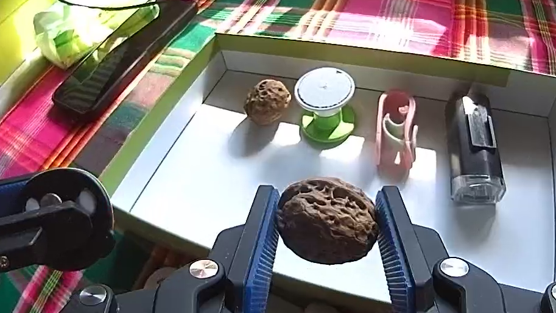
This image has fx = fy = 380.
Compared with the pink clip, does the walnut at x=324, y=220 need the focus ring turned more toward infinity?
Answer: no
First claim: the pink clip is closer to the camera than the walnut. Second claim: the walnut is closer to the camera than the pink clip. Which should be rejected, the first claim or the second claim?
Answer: the first claim
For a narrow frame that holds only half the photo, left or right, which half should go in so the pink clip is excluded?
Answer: left
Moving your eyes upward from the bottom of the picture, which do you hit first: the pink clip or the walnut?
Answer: the walnut
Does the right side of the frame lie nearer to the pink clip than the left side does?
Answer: yes
